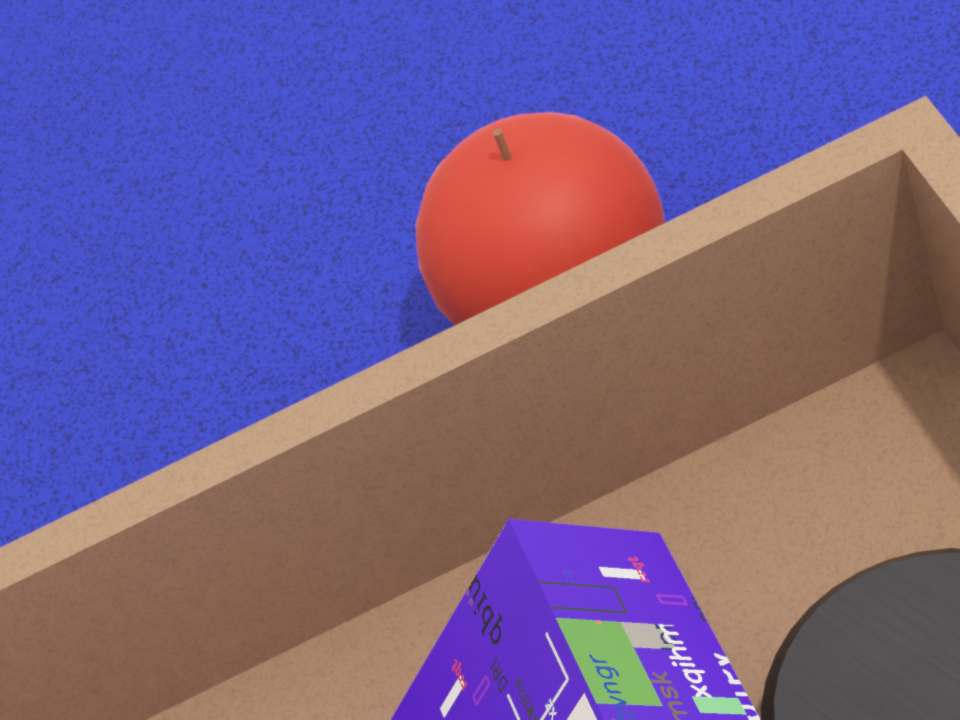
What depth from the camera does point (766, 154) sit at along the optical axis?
26.62 inches

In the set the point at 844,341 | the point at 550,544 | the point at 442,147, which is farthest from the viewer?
the point at 442,147

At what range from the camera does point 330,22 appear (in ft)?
2.559

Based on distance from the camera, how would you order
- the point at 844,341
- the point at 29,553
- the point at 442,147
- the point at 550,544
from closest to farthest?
1. the point at 550,544
2. the point at 29,553
3. the point at 844,341
4. the point at 442,147

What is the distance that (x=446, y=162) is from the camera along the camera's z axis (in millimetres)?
627

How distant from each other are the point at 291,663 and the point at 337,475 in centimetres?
6.6

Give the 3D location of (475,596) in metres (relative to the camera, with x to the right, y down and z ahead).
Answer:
(-0.001, 0.053, 0.501)

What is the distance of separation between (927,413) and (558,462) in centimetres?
9.9

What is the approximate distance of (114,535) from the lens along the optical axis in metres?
0.556

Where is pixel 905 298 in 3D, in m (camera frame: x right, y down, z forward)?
(0.114, -0.016, 0.596)

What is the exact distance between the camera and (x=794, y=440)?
60.2 centimetres

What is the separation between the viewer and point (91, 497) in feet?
2.200

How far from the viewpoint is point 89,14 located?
0.826 meters

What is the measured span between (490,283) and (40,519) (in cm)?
16.5

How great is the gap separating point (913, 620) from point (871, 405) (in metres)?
0.099

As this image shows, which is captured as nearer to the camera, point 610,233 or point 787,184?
point 787,184

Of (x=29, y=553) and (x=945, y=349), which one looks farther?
(x=945, y=349)

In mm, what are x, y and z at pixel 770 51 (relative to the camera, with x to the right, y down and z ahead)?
(92, -98, 704)

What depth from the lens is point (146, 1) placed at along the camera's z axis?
0.820m

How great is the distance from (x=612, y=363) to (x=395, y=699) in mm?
106

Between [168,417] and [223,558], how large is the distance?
4.57 inches

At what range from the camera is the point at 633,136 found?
2.292 feet

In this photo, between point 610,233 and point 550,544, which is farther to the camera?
point 610,233
